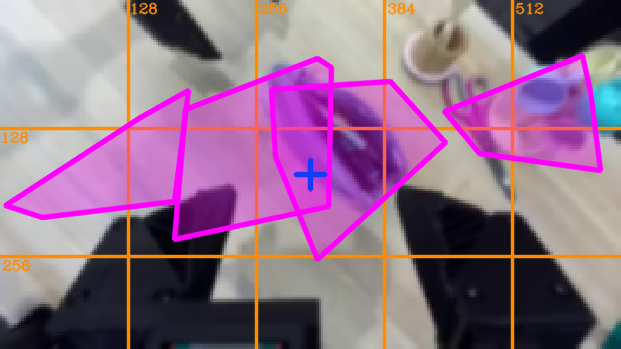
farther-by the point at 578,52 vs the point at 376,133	907 mm.
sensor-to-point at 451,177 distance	510 mm.
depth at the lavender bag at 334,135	456 mm.
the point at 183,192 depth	455 mm.
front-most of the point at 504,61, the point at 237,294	The point at 237,294.
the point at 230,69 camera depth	492 mm.
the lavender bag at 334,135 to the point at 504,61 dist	318 mm.
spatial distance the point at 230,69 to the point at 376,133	224 mm.
